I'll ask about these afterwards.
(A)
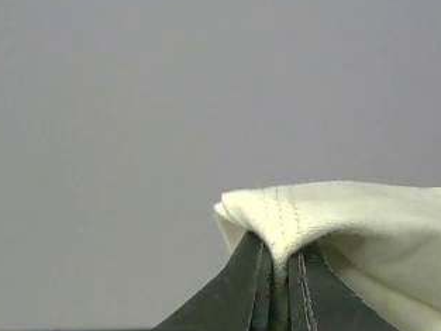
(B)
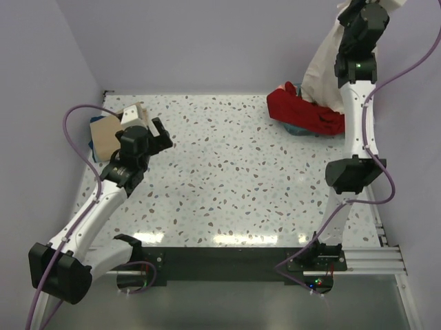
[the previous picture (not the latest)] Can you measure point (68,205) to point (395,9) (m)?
approximately 0.232 m
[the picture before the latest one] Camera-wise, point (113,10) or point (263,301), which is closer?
point (263,301)
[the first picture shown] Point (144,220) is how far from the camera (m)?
approximately 0.364 m
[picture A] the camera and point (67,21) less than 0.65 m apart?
yes
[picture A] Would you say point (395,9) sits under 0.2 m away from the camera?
no
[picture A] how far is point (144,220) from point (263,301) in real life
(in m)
approximately 0.274 m
